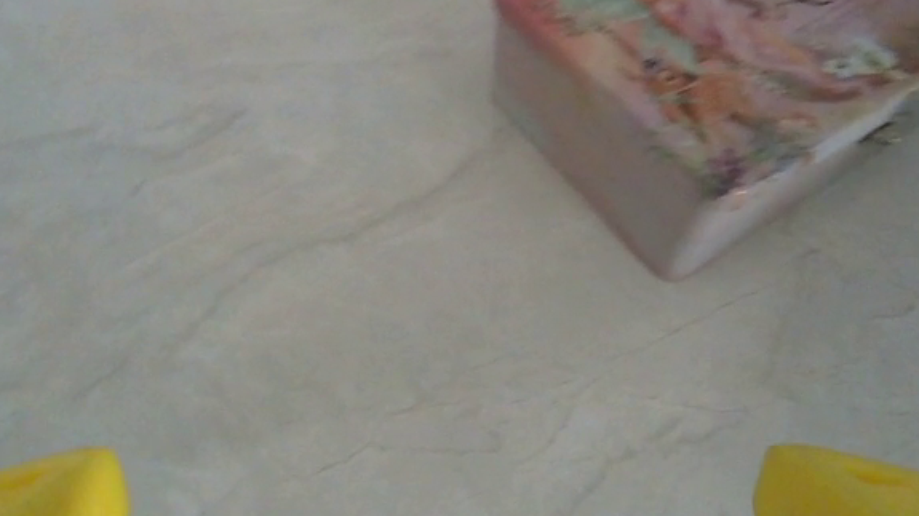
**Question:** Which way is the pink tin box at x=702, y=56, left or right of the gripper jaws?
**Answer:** Right.

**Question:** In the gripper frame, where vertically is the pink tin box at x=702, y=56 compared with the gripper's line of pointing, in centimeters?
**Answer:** 2.0 centimetres up.

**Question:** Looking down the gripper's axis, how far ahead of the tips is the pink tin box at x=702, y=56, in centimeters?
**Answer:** About 24.9 centimetres.

